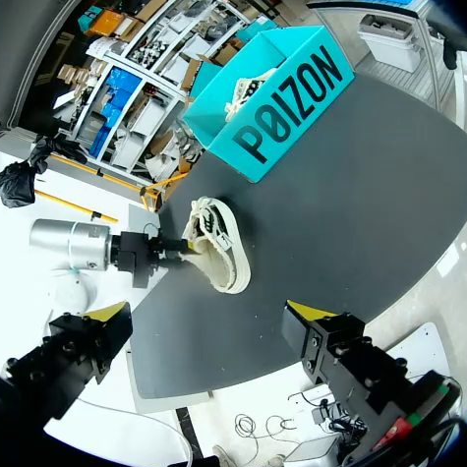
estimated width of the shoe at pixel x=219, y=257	13 cm
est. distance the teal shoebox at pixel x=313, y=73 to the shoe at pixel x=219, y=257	44 cm
